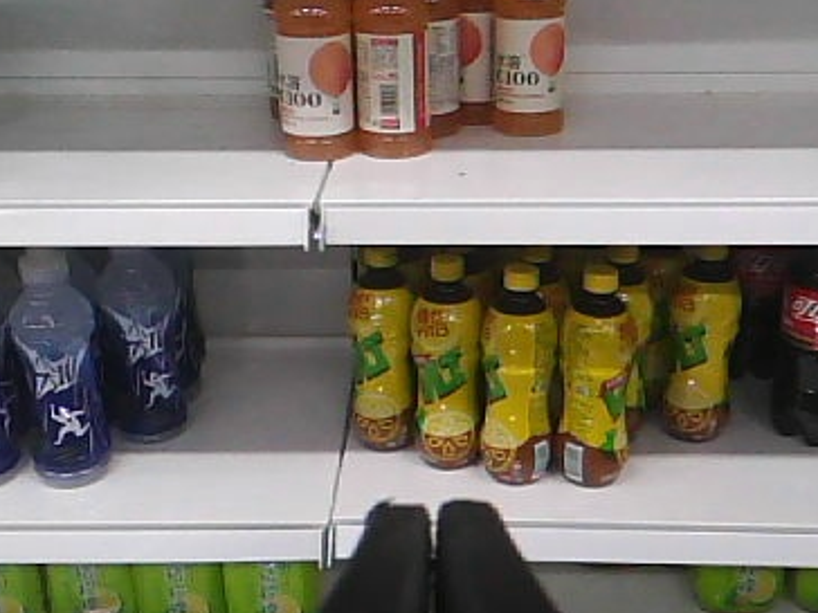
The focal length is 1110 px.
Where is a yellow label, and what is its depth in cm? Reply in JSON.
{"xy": [598, 346], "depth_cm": 94.9}
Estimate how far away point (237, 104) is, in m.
1.105
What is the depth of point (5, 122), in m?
1.048
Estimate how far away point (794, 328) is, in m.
1.025
